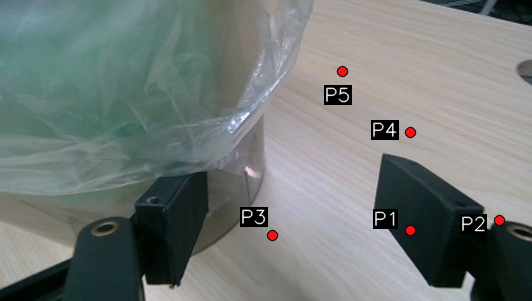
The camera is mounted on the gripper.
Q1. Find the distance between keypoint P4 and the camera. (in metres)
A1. 0.209 m

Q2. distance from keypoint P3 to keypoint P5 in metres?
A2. 0.167 m

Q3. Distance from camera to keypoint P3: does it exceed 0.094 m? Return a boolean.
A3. true

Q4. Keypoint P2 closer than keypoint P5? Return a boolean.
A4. true

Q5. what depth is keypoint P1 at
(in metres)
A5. 0.081 m

